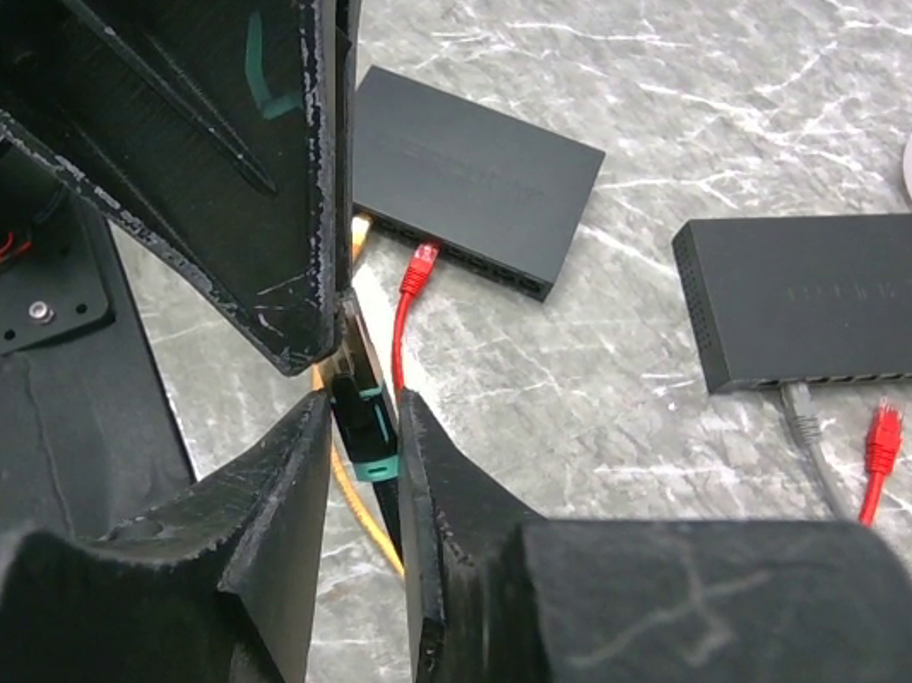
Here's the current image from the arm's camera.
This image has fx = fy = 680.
<question>Left of the end effector or right of it, where's the red plug at 883,439?
A: right B: left</question>
<answer>A: right</answer>
<question>How far ahead of the fingertips is the red plug at 883,439, measured along the gripper's pointing direction?
A: 2.2in B: 1.2in C: 7.8in D: 4.2in</question>
<answer>D: 4.2in</answer>
